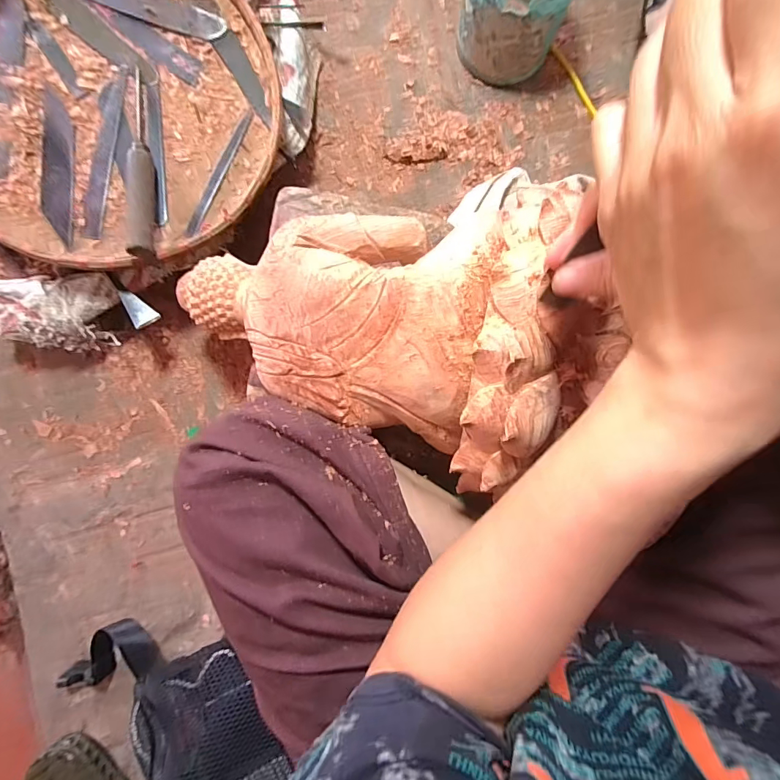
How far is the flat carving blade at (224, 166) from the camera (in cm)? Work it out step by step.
Edges: (251, 110), (188, 237)
Real span ~ 12.9 cm
Span in pixels = sqrt((251 - 188)**2 + (237 - 110)**2) = 142 px
Focal length ~ 420 px
Depth = focal length * real span / span in pixels = 420 * 12.9 / 142 = 38.2 cm
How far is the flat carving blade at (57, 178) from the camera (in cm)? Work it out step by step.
Edges: (57, 95), (57, 235)
Real span ~ 12.2 cm
Span in pixels = 235 - 95 = 140 px
Depth = focal length * real span / span in pixels = 420 * 12.2 / 140 = 36.6 cm
